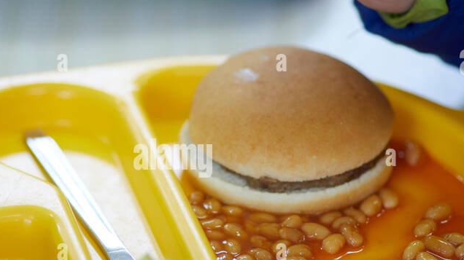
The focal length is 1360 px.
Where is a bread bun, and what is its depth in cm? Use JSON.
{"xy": [290, 130], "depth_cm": 63.5}
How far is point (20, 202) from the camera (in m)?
0.613
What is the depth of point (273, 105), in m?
0.642
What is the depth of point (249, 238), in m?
0.633
